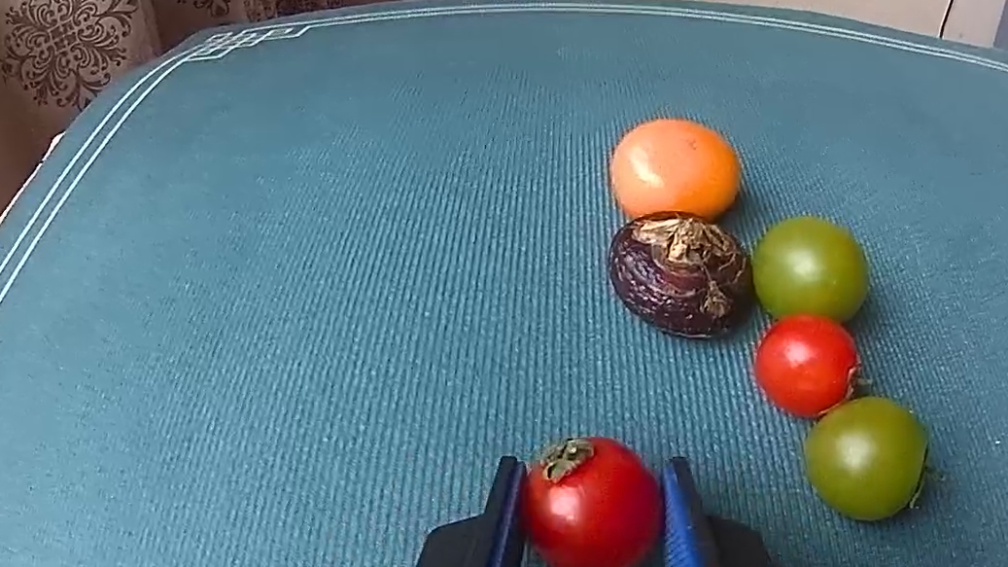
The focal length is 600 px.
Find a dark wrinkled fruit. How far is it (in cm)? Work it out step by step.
Location: (678, 271)
Edge pixels: (609, 250), (753, 298)
Apparent size = sqrt((753 - 609)^2 + (298 - 250)^2) = 152 px
Physical size: about 4.3 cm
Distance from the camera = focal length * physical size / apparent size = 600 * 4.3 / 152 = 17.0 cm
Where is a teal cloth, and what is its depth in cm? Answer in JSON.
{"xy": [252, 341], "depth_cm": 15.4}
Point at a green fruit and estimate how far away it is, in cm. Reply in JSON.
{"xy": [867, 451], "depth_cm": 12.3}
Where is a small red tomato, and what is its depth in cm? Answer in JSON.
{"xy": [592, 504], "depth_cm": 10.8}
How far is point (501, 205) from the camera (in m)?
0.199
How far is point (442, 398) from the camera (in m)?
0.149
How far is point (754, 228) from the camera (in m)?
0.204
